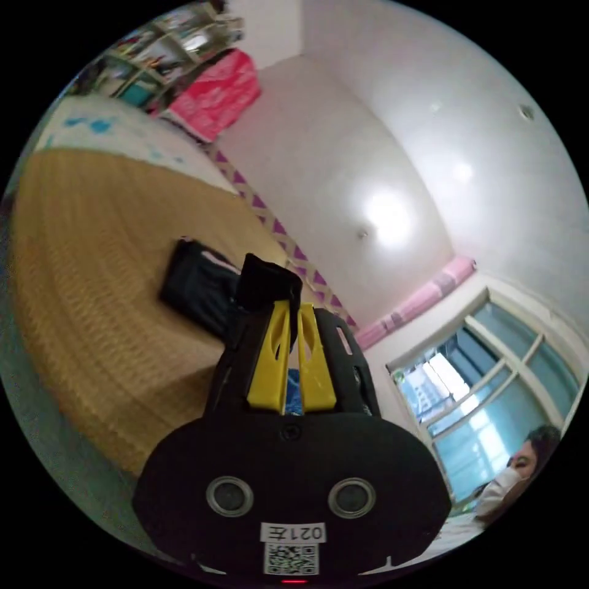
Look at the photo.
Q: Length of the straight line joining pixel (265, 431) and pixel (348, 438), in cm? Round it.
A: 3
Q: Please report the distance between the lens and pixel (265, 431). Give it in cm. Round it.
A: 5
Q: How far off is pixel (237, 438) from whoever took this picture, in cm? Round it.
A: 4
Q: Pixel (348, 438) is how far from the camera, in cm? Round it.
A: 4
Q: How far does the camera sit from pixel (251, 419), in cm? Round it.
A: 5
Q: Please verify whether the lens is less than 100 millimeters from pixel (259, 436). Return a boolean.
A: true
